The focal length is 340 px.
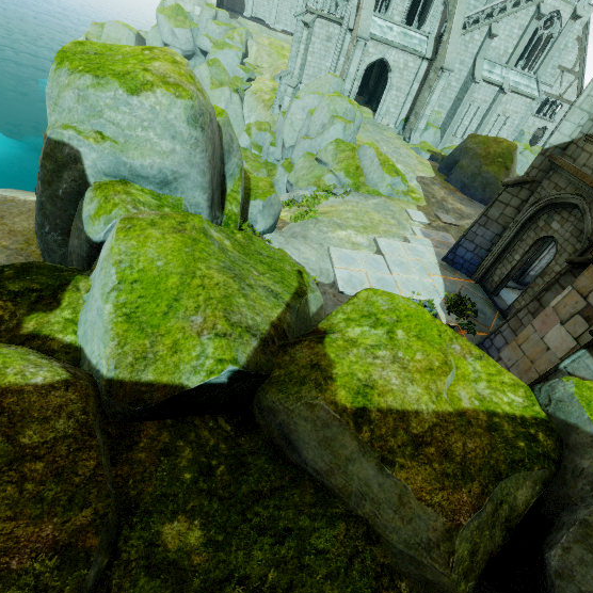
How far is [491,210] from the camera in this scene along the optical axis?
11619 mm

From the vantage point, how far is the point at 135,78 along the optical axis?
5.04 m

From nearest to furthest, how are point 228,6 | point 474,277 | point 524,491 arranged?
point 524,491 → point 474,277 → point 228,6

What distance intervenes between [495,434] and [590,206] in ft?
30.5

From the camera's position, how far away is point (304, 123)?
2357cm

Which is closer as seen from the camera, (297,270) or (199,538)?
(199,538)

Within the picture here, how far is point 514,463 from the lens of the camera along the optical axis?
2.92m

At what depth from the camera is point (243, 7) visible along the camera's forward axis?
170 feet

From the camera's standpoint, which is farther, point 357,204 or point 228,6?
point 228,6

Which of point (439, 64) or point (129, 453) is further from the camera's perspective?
point (439, 64)

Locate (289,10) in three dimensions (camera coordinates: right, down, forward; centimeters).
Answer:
(-102, -4534, 5238)

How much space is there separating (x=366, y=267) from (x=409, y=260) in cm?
209

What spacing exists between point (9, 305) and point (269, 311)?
253cm

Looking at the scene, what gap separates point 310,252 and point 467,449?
9330 mm

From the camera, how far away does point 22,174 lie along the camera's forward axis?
85.9ft

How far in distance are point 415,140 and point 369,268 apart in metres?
21.0

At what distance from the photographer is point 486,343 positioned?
9790mm

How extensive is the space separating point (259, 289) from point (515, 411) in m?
2.89

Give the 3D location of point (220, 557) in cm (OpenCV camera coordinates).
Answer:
(-51, 176, 241)

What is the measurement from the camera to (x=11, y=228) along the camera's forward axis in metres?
13.9

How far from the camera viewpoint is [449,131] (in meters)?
31.3

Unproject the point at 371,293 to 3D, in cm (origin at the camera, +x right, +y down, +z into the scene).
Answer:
(95, -4, 424)

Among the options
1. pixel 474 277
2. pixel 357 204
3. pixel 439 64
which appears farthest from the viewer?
pixel 439 64
